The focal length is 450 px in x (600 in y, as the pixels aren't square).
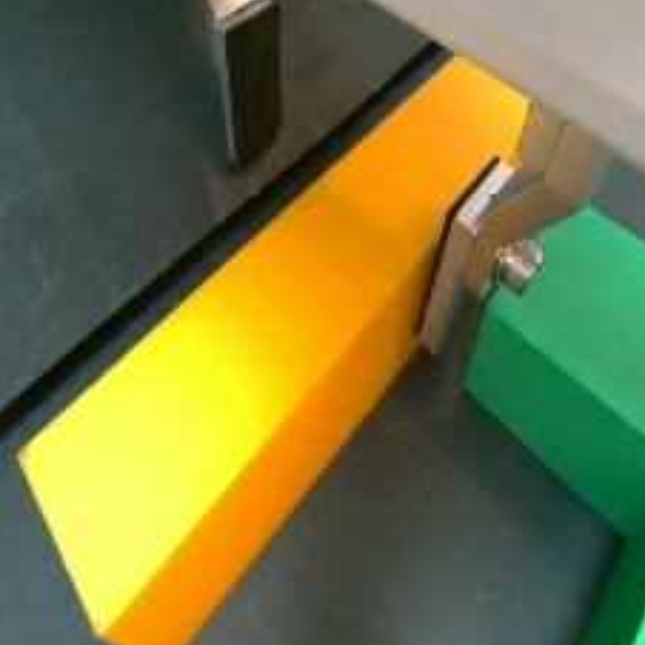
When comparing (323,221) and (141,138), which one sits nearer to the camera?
(323,221)

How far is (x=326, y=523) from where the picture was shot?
4.76 inches

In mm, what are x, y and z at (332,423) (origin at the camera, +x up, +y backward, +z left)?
(-20, -117, -3)

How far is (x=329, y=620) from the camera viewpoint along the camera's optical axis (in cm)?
11.0

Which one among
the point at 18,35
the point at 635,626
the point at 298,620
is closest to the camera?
the point at 635,626

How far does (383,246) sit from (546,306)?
0.043 meters

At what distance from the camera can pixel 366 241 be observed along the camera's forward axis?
0.118m

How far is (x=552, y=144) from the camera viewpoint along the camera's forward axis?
9.4 cm

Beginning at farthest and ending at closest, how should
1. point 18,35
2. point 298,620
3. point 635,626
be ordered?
point 18,35 → point 298,620 → point 635,626

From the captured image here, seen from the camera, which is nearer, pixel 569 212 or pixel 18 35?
pixel 569 212

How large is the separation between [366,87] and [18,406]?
166 mm

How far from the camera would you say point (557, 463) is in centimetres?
12.2

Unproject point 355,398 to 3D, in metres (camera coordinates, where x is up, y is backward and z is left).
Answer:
(-0.015, -0.122, -0.009)

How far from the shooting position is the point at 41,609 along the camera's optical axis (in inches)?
4.41

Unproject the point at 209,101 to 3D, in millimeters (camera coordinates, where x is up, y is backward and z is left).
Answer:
(61, -162, 42)

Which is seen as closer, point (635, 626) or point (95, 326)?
point (635, 626)

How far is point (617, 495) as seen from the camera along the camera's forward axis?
112mm

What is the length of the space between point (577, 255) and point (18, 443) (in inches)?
6.63

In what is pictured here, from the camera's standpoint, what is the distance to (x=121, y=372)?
0.330ft

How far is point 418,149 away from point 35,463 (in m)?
0.117

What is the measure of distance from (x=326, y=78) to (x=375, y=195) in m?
0.081

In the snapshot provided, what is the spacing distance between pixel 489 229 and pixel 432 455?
0.050 m

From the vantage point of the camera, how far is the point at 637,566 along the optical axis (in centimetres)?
9.9
